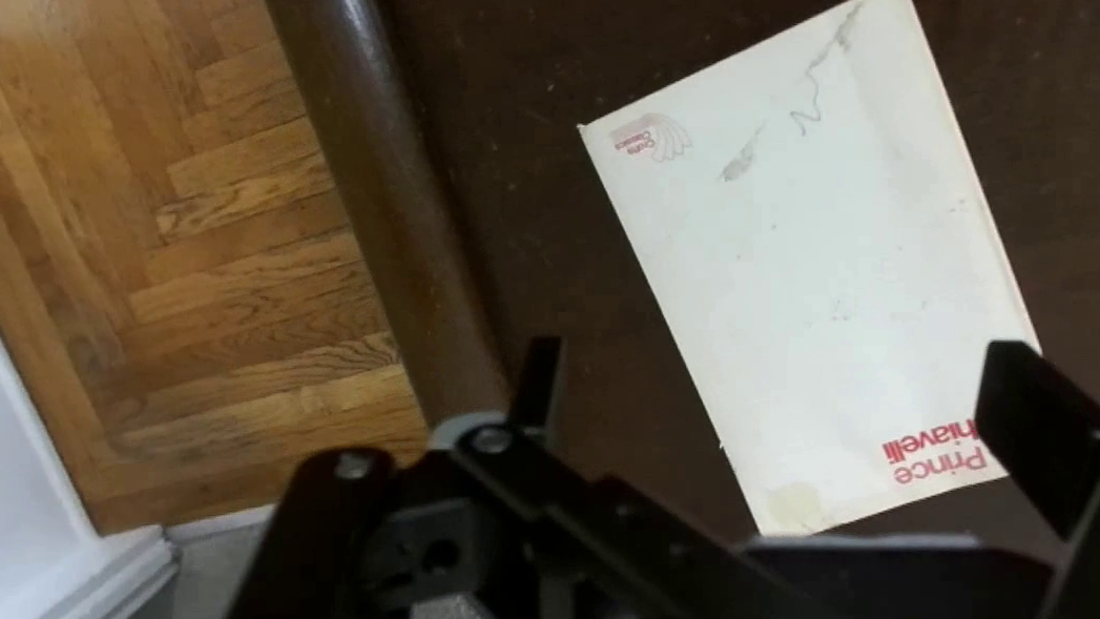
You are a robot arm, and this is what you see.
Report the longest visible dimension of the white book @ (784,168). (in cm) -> 19 cm
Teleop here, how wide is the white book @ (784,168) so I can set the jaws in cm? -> 13 cm
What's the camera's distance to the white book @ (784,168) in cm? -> 29 cm
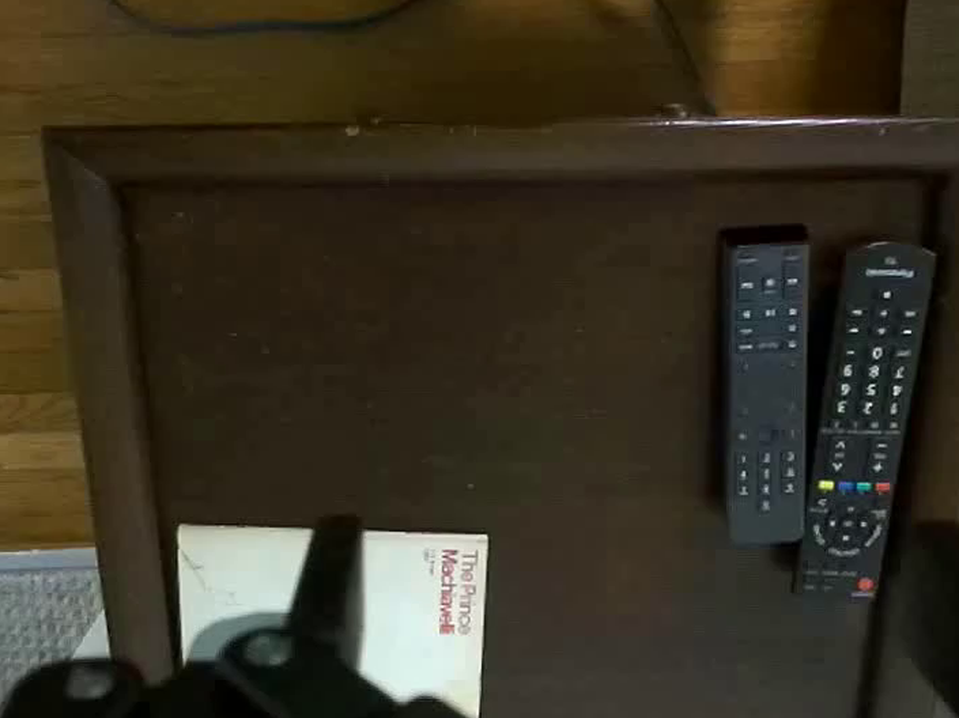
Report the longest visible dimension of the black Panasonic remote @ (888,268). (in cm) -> 21 cm
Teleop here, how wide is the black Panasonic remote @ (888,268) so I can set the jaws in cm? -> 5 cm
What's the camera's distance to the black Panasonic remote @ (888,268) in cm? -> 53 cm
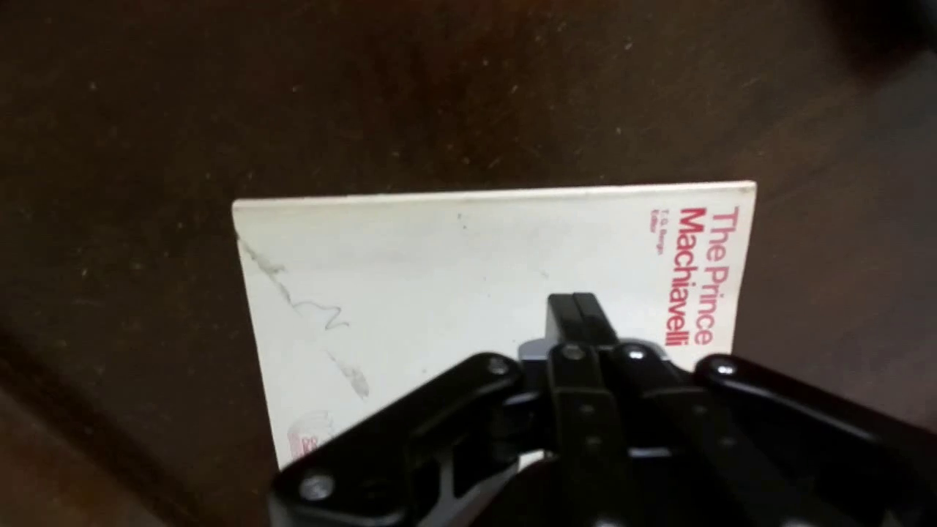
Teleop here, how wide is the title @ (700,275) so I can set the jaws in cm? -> 2 cm
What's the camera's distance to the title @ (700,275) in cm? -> 21 cm
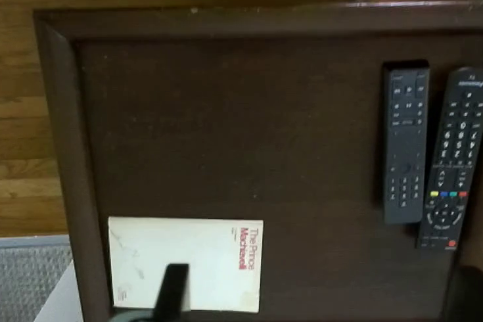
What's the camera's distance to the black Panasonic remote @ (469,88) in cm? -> 50 cm
